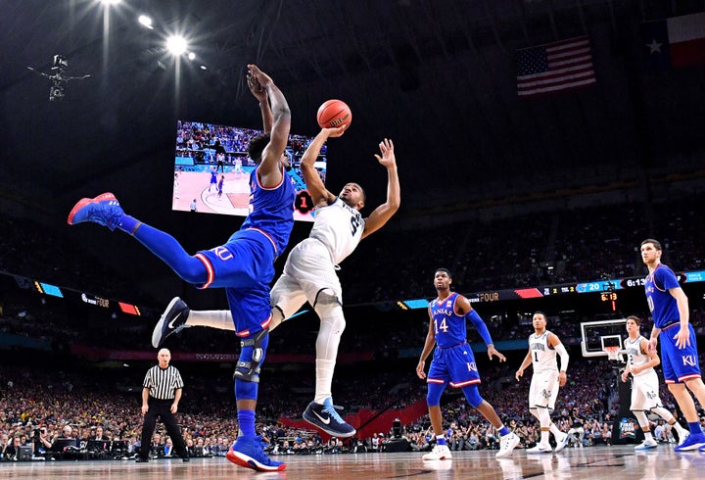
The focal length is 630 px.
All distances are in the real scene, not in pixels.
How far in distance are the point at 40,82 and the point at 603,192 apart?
2493 cm

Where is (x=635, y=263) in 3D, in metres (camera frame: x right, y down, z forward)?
(11.84, 0.96, 26.48)

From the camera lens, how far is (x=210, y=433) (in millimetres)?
21922

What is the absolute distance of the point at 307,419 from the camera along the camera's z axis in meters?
4.11

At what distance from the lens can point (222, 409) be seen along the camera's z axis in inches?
1152

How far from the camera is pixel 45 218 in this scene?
29.7m

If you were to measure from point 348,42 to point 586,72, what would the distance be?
832 centimetres

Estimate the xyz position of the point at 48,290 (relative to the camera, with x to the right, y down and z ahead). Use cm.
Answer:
(-1193, 198, 2489)

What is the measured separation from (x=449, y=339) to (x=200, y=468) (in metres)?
3.52

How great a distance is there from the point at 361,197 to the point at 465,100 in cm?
2195

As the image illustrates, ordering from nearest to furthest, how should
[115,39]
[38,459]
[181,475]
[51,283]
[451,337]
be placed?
[181,475]
[451,337]
[38,459]
[115,39]
[51,283]

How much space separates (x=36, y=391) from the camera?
79.3 ft

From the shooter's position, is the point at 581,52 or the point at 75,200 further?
the point at 75,200

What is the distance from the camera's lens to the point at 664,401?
64.5ft

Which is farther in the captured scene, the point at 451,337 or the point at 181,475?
the point at 451,337

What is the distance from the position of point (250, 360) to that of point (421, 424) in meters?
21.8

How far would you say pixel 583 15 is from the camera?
69.7ft

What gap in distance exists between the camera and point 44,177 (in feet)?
92.6

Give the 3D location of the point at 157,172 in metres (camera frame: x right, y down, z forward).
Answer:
(-8.98, -3.09, 29.17)

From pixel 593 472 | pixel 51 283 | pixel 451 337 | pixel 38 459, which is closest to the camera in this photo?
pixel 593 472

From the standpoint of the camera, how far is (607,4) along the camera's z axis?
2120cm

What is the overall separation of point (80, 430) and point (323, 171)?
12533mm

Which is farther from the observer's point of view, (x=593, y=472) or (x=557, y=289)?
(x=557, y=289)
